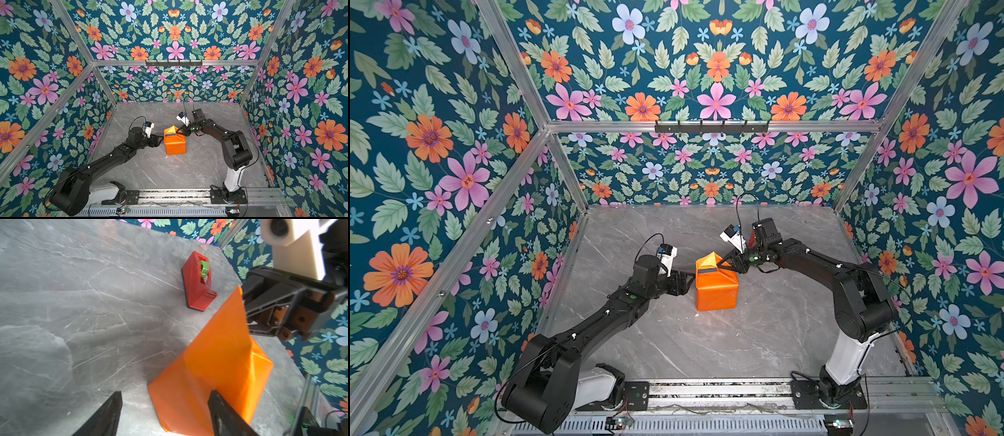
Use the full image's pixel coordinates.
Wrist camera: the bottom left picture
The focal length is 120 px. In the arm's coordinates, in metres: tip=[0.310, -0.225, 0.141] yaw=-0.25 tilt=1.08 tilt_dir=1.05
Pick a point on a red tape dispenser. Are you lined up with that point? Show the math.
Red tape dispenser: pixel (197, 281)
Spot straight below the gripper: (130, 404)
Offset right in the image ≈ 0.128 m
Offset up in the image ≈ 0.270 m
Image right, in the arm's axes = (cos(yaw), sin(yaw)) = (cos(-0.25), sin(-0.25)) = (0.969, -0.247)
Image up, in the arm's axes = (-sin(yaw), cos(yaw)) = (0.247, 0.969)
Move = offset right × image right + offset up × image up = 0.128 × (0.969, -0.247) + 0.270 × (0.247, 0.969) = (0.191, 0.230) m
Target = tip + move = (0.310, -0.225) + (0.191, 0.230) = (0.501, 0.005) m
Distance to move = √(0.191² + 0.230²) = 0.299 m
Lined up (within 0.02 m)? 0.299 ≥ 0.02, so no
